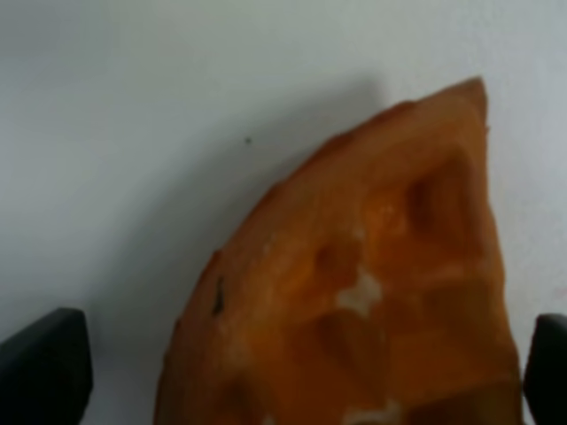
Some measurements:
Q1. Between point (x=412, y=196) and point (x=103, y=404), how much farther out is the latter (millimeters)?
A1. 35 millimetres

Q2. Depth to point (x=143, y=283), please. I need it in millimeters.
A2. 124 millimetres

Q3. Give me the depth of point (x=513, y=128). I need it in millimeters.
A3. 127 millimetres

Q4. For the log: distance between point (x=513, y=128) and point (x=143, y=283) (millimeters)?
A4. 93 millimetres

